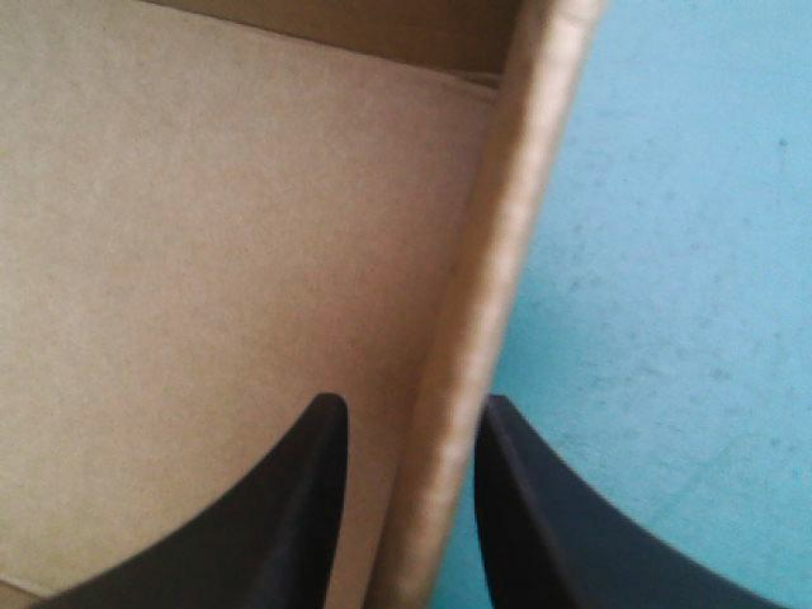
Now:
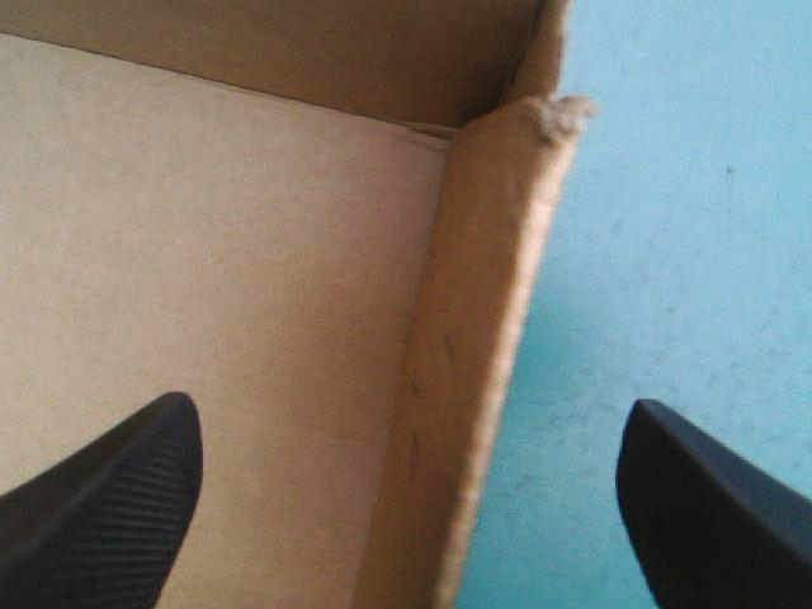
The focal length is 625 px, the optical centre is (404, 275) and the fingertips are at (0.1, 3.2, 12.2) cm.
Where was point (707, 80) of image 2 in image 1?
[764, 53]
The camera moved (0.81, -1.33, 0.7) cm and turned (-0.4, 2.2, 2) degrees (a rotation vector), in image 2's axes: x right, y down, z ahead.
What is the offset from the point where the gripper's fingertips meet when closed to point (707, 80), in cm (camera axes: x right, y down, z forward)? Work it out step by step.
Same point in image 1: (764, 53)
Lens distortion: small
Without the rotation = (764, 53) rotated by (0.4, -2.2, -2) degrees = (726, 41)
Shift in y = 41 − 80 = -39 px
Pixels from centre = 41 − 275 = -234 px
Depth = (focal length × move down − pixels from centre × move ahead) ÷ shift = (625 × (-1.33) − (-234) × 0.7) ÷ (-39) = (-831.25 − (-163.8)) ÷ (-39) = -667.45 ÷ (-39) = 17.1 cm
Right of the camera = (x − centre x) × depth ÷ focal length = (707 − 404) × 17.1 ÷ 625 = 8.3 cm
Down from the camera = (y − centre y) × depth ÷ focal length = (80 − 275) × 17.1 ÷ 625 = -5.3 cm
Offset = (right, down, depth) − fingertips = (8.3, -5.3, 17.1) − (0.1, 3.2, 12.2) = (8.2, -8.5, 4.9) cm
If I closed now, would that point be between the fingertips? no
